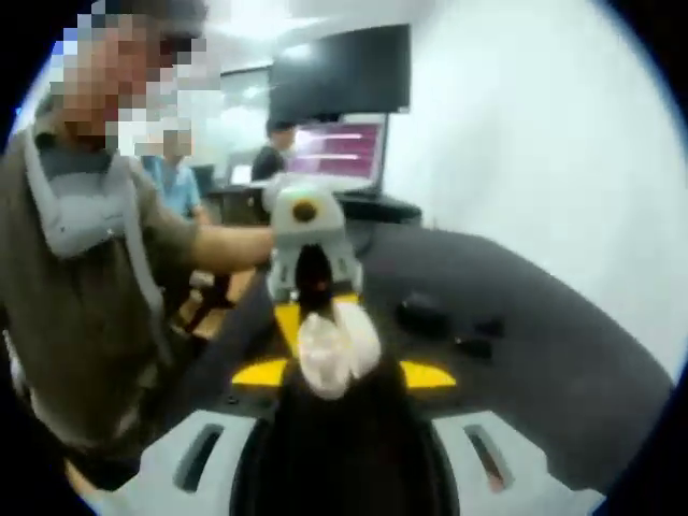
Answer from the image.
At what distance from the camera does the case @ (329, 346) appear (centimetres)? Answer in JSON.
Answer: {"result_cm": 13.7}
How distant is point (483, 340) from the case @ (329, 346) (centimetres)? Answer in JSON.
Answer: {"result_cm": 17.0}
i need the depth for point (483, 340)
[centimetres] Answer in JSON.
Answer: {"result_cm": 19.7}
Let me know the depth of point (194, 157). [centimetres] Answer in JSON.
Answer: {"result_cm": 228.9}
